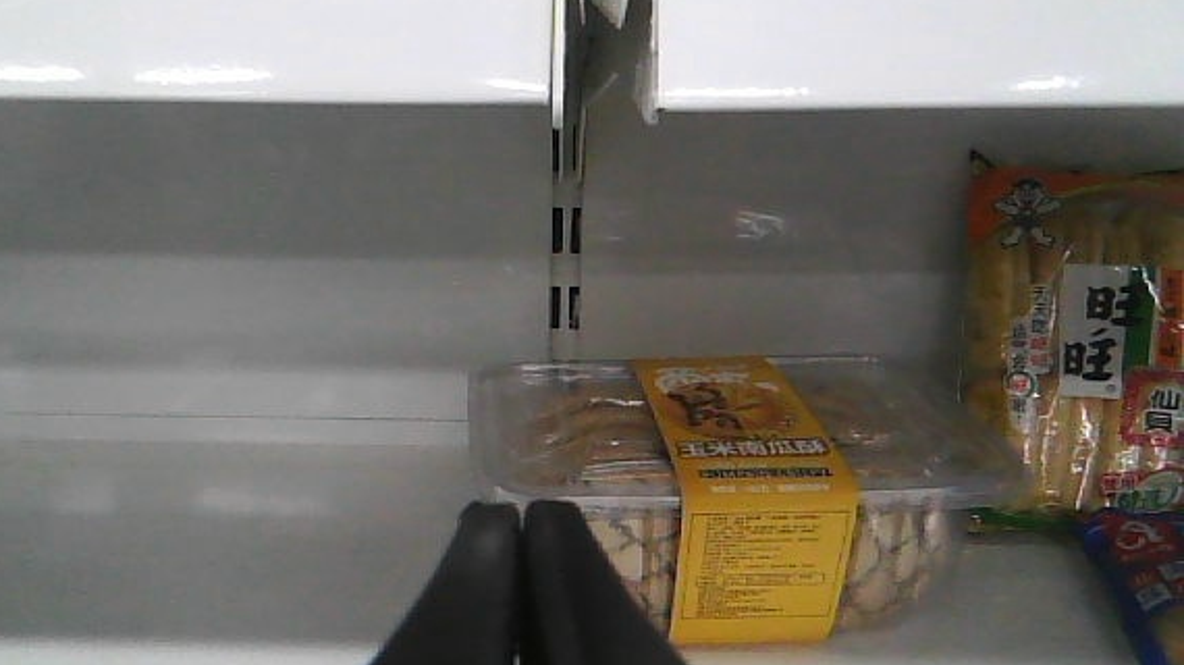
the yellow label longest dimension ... 0.145 metres
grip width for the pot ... Not in this picture
